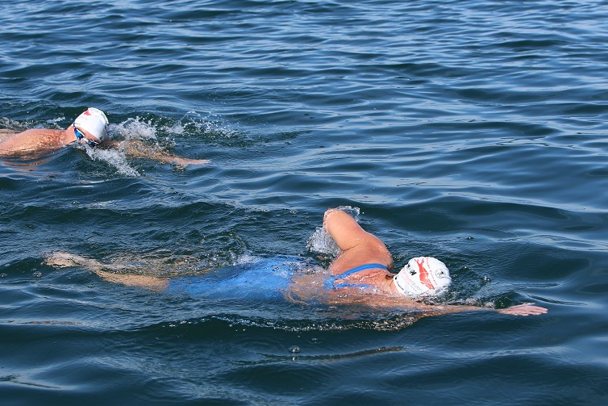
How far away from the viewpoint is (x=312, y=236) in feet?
26.3

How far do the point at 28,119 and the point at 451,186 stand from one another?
5608 mm

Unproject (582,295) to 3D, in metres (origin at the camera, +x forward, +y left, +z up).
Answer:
(6.95, -2.24, -0.74)

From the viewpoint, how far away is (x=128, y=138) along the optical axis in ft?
34.0

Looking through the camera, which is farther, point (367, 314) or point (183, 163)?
point (183, 163)

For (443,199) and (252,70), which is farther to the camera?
(252,70)

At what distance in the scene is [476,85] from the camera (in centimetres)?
1188

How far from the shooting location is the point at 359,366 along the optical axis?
236 inches

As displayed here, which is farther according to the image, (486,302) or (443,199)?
(443,199)

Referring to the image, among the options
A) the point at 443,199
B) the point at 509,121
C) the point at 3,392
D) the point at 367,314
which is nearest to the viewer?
the point at 3,392

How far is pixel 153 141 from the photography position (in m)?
10.4

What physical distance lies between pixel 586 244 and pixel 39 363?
468 cm

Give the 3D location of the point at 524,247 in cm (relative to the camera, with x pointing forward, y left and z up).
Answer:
(770, -196, -39)

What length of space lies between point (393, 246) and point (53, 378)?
3.35 m

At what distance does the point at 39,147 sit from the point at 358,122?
3809 mm

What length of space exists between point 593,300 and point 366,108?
5115 millimetres

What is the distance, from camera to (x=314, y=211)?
8.59 metres

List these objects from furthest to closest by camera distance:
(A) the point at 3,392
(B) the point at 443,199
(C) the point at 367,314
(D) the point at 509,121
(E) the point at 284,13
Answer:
1. (E) the point at 284,13
2. (D) the point at 509,121
3. (B) the point at 443,199
4. (C) the point at 367,314
5. (A) the point at 3,392

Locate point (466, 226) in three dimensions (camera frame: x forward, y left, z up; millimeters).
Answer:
(8206, -1536, -221)

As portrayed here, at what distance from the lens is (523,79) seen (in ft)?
39.5

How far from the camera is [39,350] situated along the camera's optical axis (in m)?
6.16

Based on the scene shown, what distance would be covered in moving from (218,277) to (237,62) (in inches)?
261

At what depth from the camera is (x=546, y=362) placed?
6017 millimetres
